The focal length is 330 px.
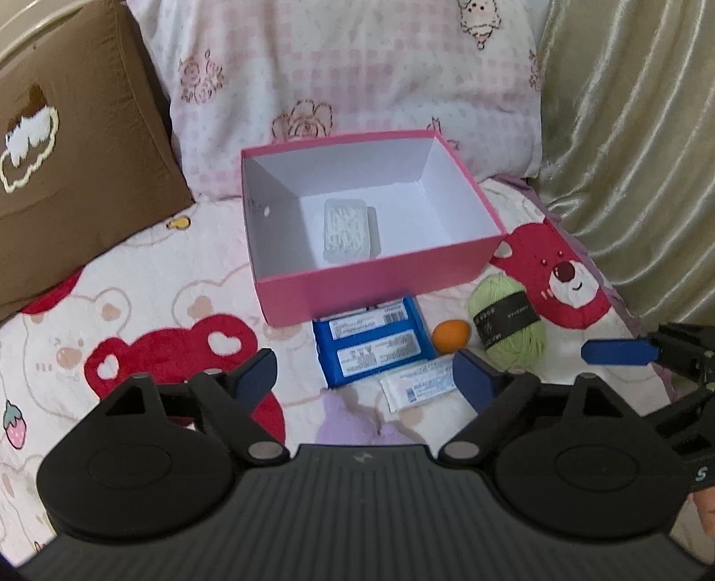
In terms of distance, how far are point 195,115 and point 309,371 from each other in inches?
14.44

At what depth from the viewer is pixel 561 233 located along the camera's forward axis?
0.51m

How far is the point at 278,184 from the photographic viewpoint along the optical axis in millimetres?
452

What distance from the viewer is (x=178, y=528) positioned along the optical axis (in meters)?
0.04

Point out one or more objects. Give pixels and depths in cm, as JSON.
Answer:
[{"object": "small white packet", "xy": [418, 385], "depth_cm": 33.8}, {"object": "white embossed pack", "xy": [349, 230], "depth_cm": 43.3}, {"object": "purple plush", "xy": [353, 416], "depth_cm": 30.3}, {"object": "blue packet", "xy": [373, 347], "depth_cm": 36.2}, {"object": "bedspread", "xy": [157, 291], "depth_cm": 37.8}, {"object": "open pink box", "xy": [380, 286], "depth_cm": 36.6}]

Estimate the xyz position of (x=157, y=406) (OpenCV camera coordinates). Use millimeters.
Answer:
(-53, 34, 70)

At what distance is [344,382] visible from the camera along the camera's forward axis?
34.6cm

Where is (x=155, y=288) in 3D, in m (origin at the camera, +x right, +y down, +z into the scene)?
(-0.270, 0.015, 0.380)

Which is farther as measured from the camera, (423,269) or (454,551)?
(423,269)

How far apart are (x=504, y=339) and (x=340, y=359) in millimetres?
183

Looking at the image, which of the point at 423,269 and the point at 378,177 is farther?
the point at 378,177

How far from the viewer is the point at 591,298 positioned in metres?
0.43

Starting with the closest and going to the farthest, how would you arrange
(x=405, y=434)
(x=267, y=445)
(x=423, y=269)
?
(x=267, y=445), (x=405, y=434), (x=423, y=269)

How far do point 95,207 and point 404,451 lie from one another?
1.597ft

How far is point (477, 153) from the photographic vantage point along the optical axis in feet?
1.65

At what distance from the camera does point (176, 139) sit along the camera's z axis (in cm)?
40.9

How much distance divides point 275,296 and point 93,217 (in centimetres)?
30.9

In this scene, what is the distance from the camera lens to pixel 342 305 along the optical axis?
0.38 m
